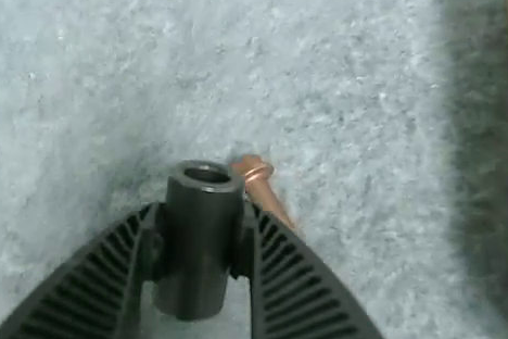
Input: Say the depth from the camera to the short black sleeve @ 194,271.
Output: Approximately 4.4 inches.
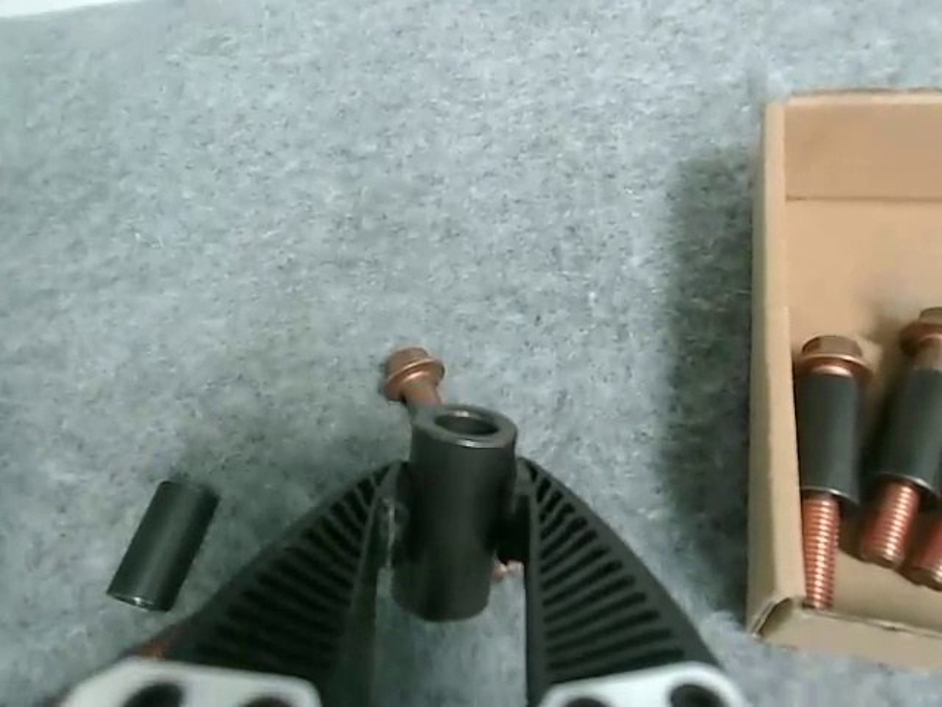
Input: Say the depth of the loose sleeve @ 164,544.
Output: Approximately 7.4 inches.
